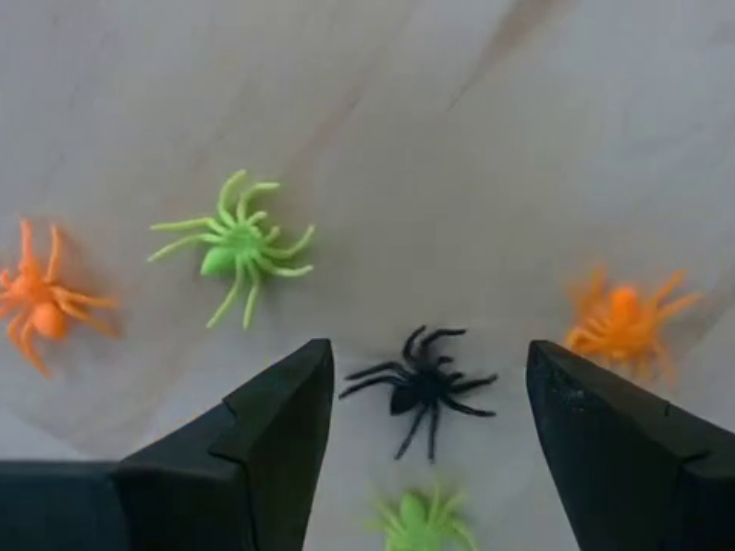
In camera coordinates, the black spider near (418, 384) has a depth of 116 mm.
The distance of the green spider near (238, 254) from the black spider near (418, 384) is about 51 mm.
The z-distance from the camera to the green spider near (238, 254) is 110 mm.
distance from the spot at pixel (602, 241) to the spot at pixel (314, 421) is roughly 71 mm
The scene depth at the spot at pixel (152, 386) is 120 mm.
The distance of the spot at pixel (126, 290) from the spot at pixel (429, 348) is about 70 mm.
Given the spot at pixel (290, 459) and the spot at pixel (602, 241), the farther one from the lens is the spot at pixel (602, 241).
Of the two, the spot at pixel (429, 348) and the spot at pixel (314, 421), the one nearest the camera is the spot at pixel (314, 421).
